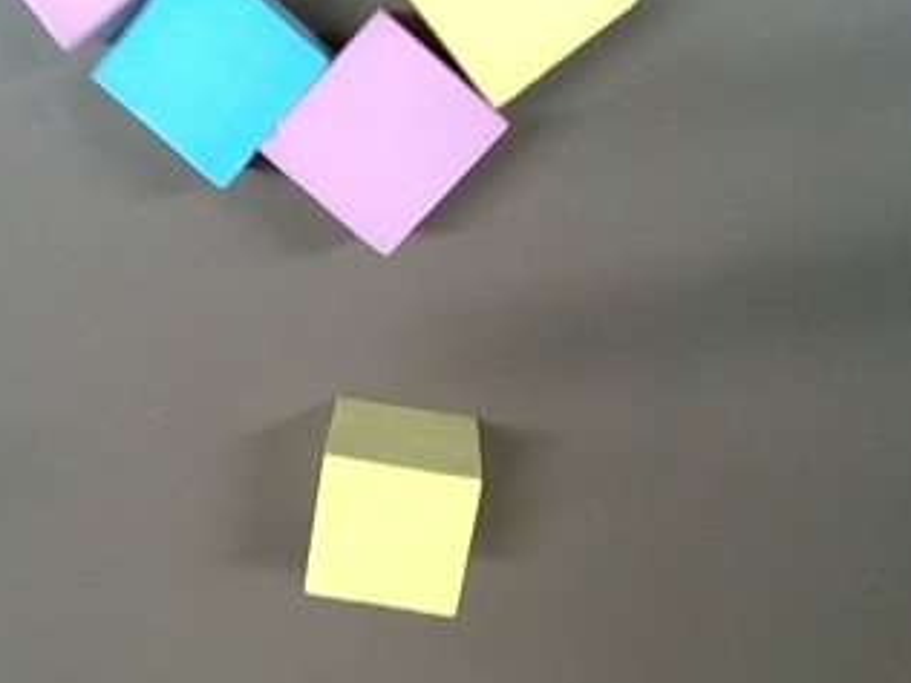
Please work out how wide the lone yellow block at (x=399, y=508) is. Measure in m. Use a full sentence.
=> The true width of the lone yellow block at (x=399, y=508) is 0.062 metres.
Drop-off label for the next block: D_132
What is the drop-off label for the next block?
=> The drop-off label for the next block is D_132.
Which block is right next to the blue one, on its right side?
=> A light purple block
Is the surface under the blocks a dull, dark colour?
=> Yes, it's a dull grey.
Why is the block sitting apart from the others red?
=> It isn't red; the block sitting apart from the others is yellow.
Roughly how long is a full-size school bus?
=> About 11 to 12 metres
